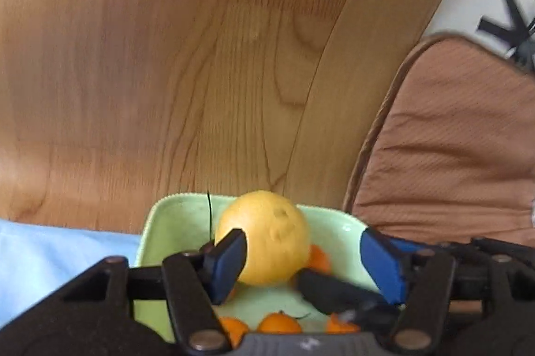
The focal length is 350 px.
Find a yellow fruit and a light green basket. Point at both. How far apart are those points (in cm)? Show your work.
Yellow fruit: pixel (276, 227), depth ≈ 22.8 cm
Light green basket: pixel (177, 225), depth ≈ 24.9 cm
Offset in the image plane ≈ 7.8 cm
Depth offset = 24.9 - 22.8 = 2.1 cm
Total distance = √(offset in the image plane² + depth offset²) = √(7.8² + 2.1²) = 8.1 cm
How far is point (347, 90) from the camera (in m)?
0.317
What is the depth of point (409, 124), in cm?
33.9
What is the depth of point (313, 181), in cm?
36.1
